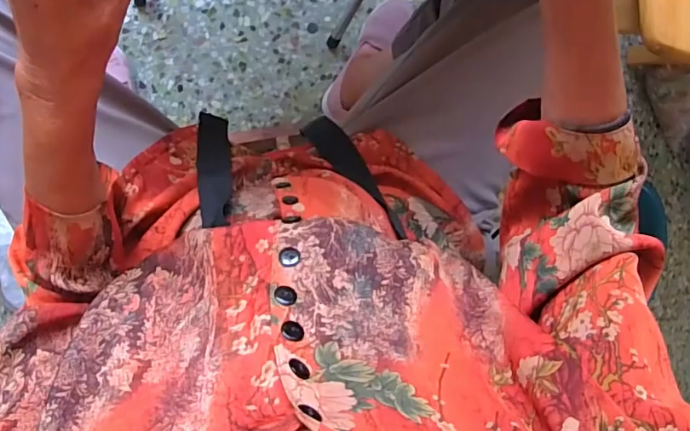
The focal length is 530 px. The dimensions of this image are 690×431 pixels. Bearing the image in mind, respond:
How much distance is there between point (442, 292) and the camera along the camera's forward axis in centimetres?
34.4

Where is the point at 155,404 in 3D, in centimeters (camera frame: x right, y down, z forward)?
(-9.2, 10.2, 24.7)

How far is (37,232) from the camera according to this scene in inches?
11.32

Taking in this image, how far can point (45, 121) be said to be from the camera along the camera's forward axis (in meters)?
0.23

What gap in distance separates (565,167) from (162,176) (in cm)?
33.4

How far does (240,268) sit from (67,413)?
137mm

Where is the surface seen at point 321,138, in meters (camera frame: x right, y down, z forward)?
(-0.025, -0.080, 0.541)

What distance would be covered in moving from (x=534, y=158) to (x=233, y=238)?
0.678ft

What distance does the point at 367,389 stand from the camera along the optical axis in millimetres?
246

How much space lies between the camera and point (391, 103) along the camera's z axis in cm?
50.0

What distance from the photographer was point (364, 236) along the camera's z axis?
34.3 centimetres

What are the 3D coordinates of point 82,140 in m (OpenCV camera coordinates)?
(-0.138, -0.036, 0.251)

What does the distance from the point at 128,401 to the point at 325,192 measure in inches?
8.94

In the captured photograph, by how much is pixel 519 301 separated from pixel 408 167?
19.7cm

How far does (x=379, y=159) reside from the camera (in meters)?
0.50

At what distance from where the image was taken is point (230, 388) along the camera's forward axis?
0.794 ft

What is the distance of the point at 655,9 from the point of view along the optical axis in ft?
1.79
